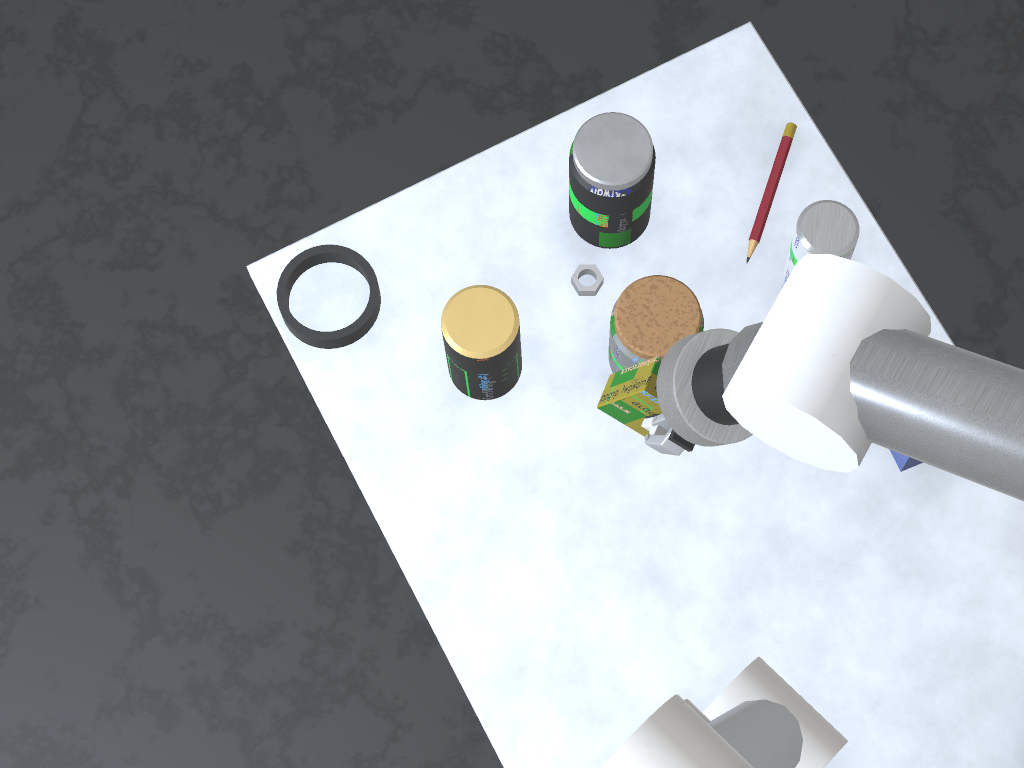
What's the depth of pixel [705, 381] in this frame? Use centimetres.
139
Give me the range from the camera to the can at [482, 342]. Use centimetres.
169
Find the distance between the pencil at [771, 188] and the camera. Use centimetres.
185
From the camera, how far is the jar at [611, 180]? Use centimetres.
171
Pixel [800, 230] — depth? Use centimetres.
170
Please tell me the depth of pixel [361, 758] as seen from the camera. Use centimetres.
261
